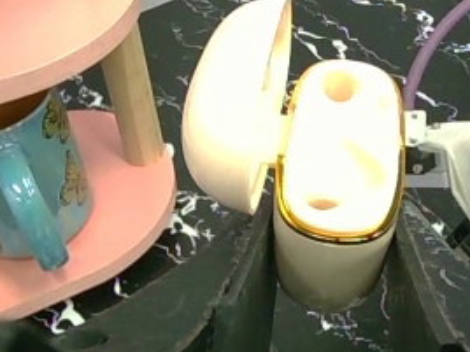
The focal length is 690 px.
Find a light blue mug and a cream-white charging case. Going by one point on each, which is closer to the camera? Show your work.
Light blue mug: at (7, 161), depth ≈ 38.4 cm
Cream-white charging case: at (334, 147), depth ≈ 13.0 cm
Compare the depths: 13.0 < 38.4
Closer to the camera: cream-white charging case
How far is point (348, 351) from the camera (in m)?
0.45
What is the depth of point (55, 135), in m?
0.42
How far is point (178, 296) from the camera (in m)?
0.09
